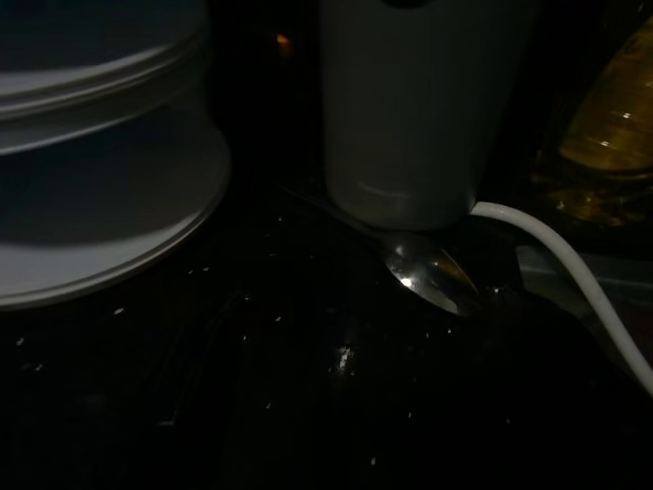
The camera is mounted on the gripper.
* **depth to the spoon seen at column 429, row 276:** 24.5 centimetres
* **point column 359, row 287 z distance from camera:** 24.2 centimetres
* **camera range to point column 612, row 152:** 28.0 centimetres
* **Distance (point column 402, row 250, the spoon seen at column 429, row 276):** 2.3 centimetres
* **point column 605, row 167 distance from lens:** 28.6 centimetres
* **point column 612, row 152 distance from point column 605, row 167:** 1.1 centimetres
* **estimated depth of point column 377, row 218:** 27.0 centimetres
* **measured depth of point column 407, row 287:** 24.1 centimetres
